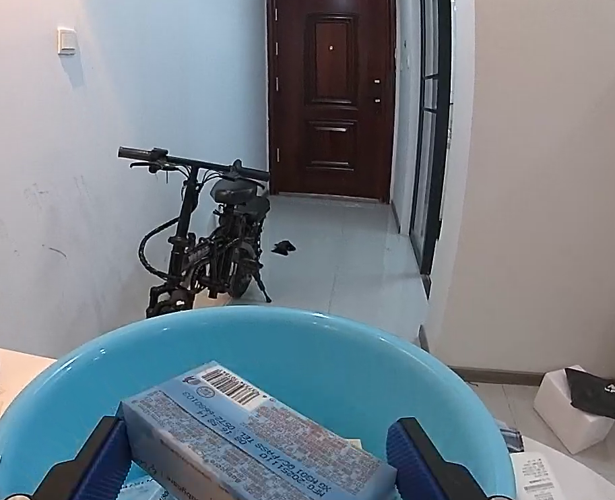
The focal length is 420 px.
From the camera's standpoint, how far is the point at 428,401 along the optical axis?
25.9 centimetres

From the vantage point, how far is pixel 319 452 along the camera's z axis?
10.1 cm

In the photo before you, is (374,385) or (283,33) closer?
(374,385)

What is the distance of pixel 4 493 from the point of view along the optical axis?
0.137 meters

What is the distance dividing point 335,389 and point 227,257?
1492mm

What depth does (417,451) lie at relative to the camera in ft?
0.296

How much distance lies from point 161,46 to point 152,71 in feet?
0.509

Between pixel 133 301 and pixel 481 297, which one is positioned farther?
pixel 133 301

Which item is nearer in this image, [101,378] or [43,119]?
[101,378]

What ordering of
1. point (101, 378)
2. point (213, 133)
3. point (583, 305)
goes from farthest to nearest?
1. point (213, 133)
2. point (583, 305)
3. point (101, 378)

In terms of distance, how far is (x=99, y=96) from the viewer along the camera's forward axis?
4.153ft

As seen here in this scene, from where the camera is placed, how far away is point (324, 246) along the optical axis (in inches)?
113.47

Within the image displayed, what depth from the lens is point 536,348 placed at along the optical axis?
1.441 metres

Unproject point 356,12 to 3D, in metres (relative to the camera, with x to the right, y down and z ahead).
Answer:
(0.507, -2.215, 3.372)

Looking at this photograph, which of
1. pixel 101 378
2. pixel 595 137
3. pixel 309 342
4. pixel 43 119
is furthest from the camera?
pixel 595 137

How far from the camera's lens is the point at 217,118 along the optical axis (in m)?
2.501

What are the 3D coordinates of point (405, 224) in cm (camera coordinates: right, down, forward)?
(77.4, -21.1, 322.0)

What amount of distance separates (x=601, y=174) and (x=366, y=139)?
2.765m

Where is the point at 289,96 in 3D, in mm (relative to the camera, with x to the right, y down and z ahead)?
(-135, -1469, 3745)

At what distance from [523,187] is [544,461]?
1151mm

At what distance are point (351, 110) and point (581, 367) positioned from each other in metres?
2.984

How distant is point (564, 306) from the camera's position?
1363mm

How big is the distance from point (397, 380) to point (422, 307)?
6.351 ft
